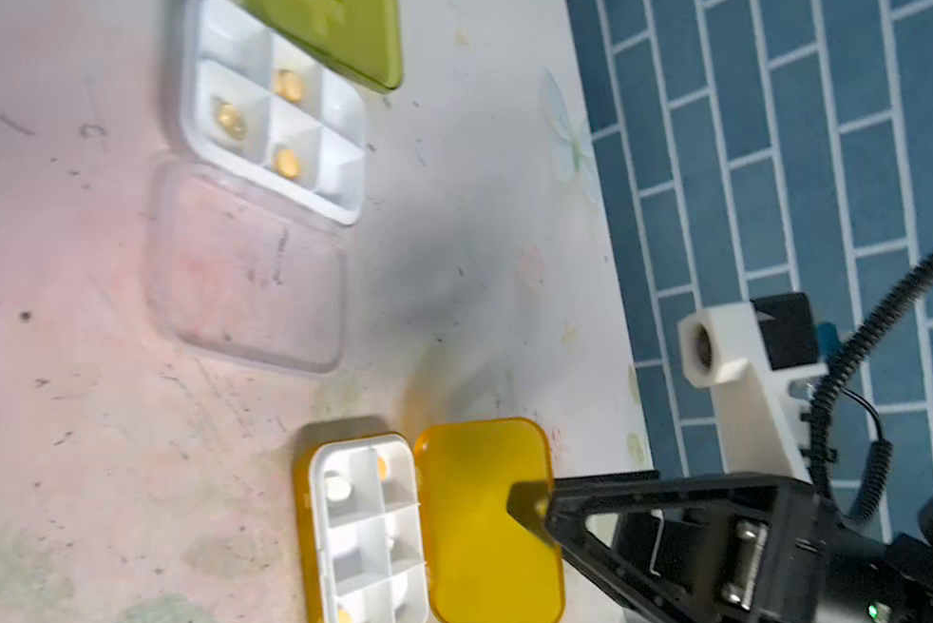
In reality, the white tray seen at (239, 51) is 86 mm wide.
